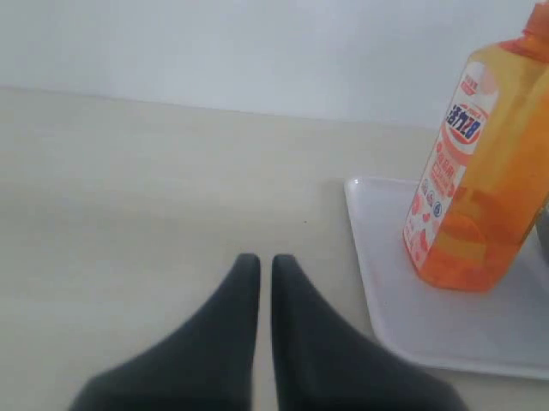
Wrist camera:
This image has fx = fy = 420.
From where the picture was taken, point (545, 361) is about 305 mm away.
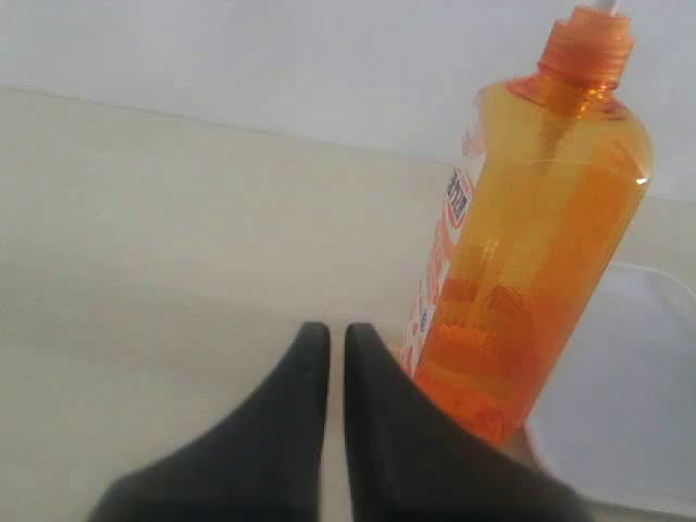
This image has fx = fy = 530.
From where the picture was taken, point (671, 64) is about 528 mm away.
